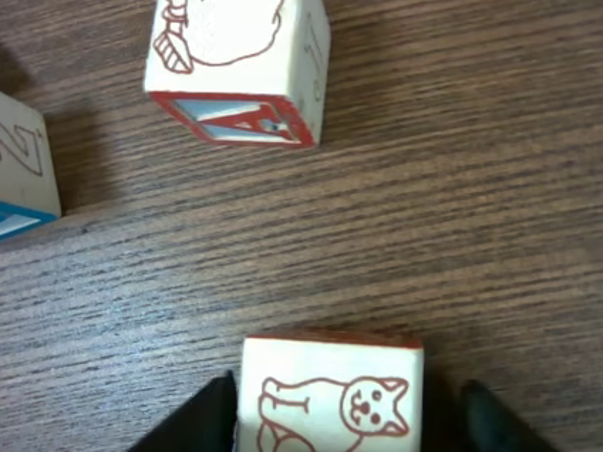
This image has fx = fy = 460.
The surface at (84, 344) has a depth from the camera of 5 inches.
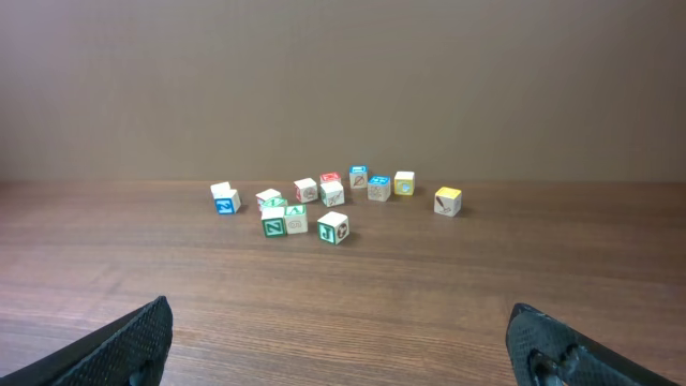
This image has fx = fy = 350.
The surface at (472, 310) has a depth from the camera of 13 inches.
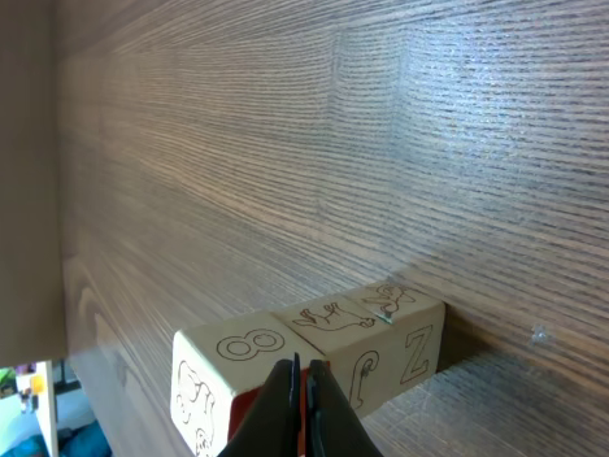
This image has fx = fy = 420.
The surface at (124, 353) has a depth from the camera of 19 inches.
